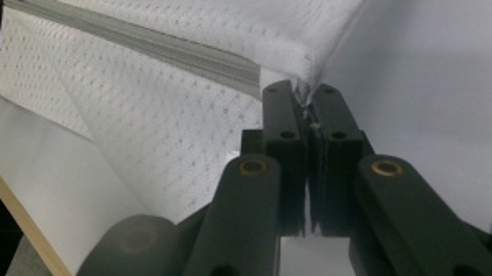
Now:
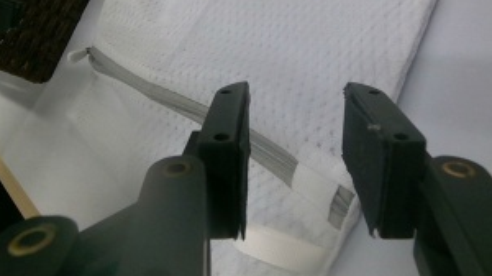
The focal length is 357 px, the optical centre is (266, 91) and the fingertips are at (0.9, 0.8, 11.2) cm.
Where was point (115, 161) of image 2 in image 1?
[94, 135]
